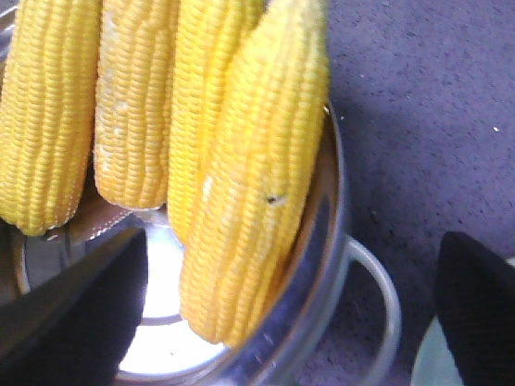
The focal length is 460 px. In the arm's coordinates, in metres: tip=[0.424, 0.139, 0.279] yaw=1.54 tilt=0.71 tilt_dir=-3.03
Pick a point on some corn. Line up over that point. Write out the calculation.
Corn: at (254, 178)
Spot straight below the gripper: (315, 283)
Offset right in the image ≈ -0.025 m
Offset up in the image ≈ 0.042 m
Image right, in the arm's axes = (cos(yaw), sin(yaw)) = (cos(1.54), sin(1.54)) = (0.031, 1.000)
Image up, in the arm's axes = (-sin(yaw), cos(yaw)) = (-1.000, 0.031)
Move = offset right × image right + offset up × image up = -0.025 × (0.031, 1.000) + 0.042 × (-1.000, 0.031) = (-0.043, -0.024) m
New position = tip + move = (0.424, 0.139) + (-0.043, -0.024) = (0.381, 0.115) m
Length of the move = √((-0.043)² + (-0.024)²) = 0.049 m
Lined up before the move (within 0.02 m)? 0.049 ≥ 0.02, so no
